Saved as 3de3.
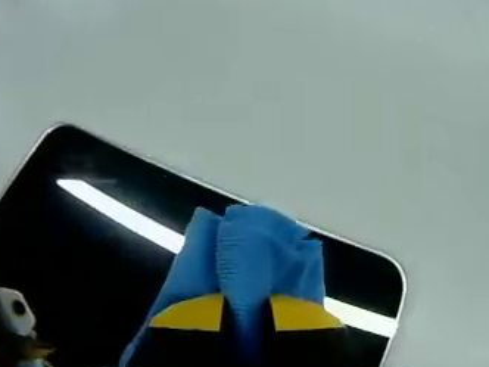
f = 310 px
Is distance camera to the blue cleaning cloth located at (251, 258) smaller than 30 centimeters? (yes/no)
Yes.
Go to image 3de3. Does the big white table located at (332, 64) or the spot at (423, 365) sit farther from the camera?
big white table located at (332, 64)
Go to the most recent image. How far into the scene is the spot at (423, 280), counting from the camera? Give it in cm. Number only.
13.6
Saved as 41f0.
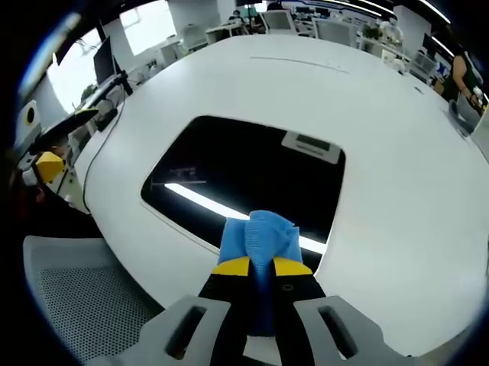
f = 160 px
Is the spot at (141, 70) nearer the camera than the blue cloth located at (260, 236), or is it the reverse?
blue cloth located at (260, 236)
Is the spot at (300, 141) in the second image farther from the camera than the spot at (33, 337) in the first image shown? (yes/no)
Yes.
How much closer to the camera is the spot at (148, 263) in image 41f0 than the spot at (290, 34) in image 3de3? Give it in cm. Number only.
8.3
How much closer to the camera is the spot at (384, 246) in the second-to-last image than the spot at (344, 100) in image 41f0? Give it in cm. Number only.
8.6
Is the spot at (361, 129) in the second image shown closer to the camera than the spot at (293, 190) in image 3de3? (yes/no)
No.
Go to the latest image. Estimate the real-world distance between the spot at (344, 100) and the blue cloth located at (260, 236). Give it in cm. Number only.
27.8
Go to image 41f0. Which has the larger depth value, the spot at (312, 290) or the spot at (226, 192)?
spot at (226, 192)
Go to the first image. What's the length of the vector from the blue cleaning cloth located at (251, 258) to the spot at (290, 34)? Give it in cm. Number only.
18.0
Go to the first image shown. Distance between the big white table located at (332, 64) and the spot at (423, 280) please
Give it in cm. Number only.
15.4
